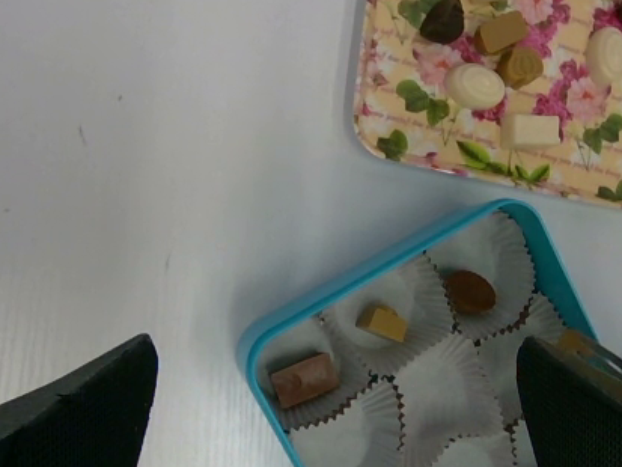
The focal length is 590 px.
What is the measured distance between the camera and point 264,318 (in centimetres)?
33.6

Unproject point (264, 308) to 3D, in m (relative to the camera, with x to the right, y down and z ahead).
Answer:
(-0.027, 0.043, 0.342)

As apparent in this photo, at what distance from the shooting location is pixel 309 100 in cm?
35.7

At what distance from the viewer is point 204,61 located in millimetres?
346

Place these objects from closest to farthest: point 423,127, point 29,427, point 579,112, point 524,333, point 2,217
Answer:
point 29,427
point 2,217
point 524,333
point 423,127
point 579,112

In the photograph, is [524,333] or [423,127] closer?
[524,333]

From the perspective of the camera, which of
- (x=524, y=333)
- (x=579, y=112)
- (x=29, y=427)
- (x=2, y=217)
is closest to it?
(x=29, y=427)

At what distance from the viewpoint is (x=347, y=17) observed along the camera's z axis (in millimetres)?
366

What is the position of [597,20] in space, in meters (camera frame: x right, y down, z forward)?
(0.195, -0.145, 0.401)

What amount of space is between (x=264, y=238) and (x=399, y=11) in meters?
0.16

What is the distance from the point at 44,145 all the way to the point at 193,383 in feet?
0.49

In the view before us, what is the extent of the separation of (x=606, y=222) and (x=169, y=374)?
0.991 ft

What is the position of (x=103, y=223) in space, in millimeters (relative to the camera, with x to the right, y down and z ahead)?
(-112, -5, 328)

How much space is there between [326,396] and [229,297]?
0.257 feet

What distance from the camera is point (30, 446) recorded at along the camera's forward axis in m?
0.09

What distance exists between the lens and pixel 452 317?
1.110 feet

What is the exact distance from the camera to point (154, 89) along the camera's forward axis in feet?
1.11

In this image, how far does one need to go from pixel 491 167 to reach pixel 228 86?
170 mm

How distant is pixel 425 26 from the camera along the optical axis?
0.37 m

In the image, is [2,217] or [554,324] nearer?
[2,217]

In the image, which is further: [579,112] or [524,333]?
[579,112]

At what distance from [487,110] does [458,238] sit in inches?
3.38

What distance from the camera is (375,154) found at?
13.84 inches
